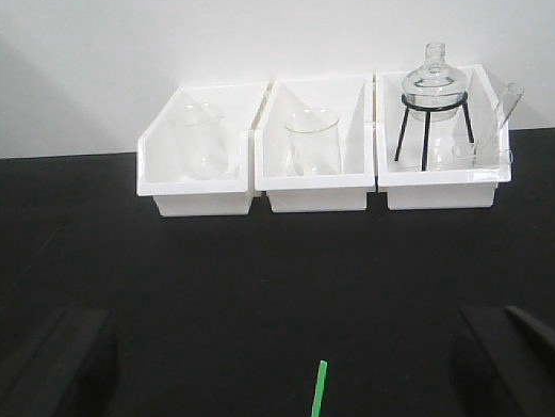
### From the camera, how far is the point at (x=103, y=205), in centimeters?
80.9

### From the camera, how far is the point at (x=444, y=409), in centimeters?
45.1

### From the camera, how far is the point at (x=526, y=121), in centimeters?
82.4

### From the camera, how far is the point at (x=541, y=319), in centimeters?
51.5

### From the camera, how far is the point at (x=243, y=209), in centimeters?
72.8

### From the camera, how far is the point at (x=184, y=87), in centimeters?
86.6

